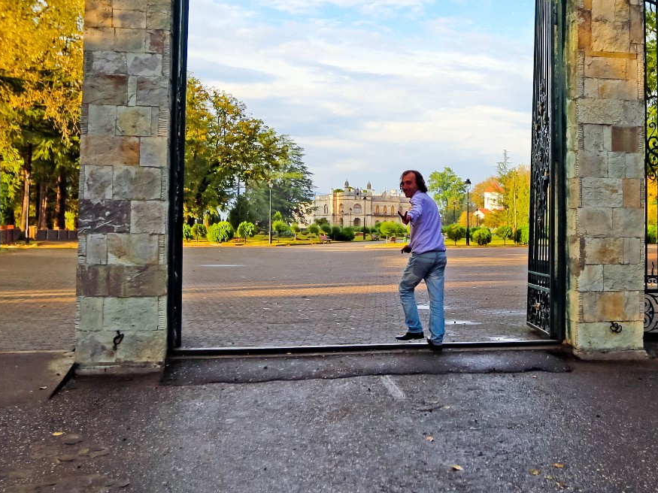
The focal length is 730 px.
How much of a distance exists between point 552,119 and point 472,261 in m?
18.5

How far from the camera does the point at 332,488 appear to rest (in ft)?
12.9

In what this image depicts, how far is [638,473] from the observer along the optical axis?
395 cm

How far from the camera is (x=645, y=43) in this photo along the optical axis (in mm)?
7274

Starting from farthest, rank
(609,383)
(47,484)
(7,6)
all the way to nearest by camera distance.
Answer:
(7,6)
(609,383)
(47,484)

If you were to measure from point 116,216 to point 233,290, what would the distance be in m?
7.92

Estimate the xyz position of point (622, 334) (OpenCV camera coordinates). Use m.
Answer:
(3.02, 0.90, 7.16)

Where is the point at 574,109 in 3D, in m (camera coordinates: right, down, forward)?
(2.55, -1.41, 7.15)

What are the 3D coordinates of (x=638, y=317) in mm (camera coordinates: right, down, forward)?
(3206, 734, 7178)

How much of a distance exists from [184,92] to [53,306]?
614cm

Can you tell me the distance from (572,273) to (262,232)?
149 ft

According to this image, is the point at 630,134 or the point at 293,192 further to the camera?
the point at 293,192

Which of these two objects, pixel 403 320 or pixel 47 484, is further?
pixel 403 320

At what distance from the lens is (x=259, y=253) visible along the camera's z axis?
31390mm

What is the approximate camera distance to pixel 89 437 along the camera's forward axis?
5.02 meters

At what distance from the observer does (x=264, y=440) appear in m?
4.84

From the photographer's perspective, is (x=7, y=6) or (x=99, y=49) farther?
(x=7, y=6)

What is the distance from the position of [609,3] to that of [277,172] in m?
45.7

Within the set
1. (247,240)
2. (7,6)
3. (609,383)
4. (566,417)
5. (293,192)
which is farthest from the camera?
(293,192)

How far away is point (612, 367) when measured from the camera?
6730 mm

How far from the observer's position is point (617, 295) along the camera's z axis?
7.15 m

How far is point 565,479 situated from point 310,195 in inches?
2373

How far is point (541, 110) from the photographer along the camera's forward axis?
26.6ft
